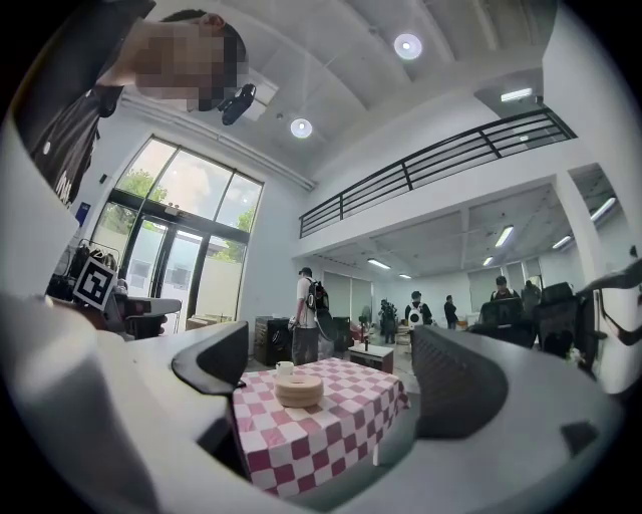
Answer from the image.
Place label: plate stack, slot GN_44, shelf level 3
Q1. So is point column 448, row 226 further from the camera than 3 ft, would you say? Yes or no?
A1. Yes

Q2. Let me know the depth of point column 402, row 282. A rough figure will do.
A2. 20 ft

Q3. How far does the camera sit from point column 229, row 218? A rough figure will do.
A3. 11 ft

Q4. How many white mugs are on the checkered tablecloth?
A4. One

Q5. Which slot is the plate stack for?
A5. GN_44

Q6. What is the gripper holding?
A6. Nothing

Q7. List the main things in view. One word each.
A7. Table, tablecloth, plates, mug, people, backpack, door, windows, railing, chairs, lights

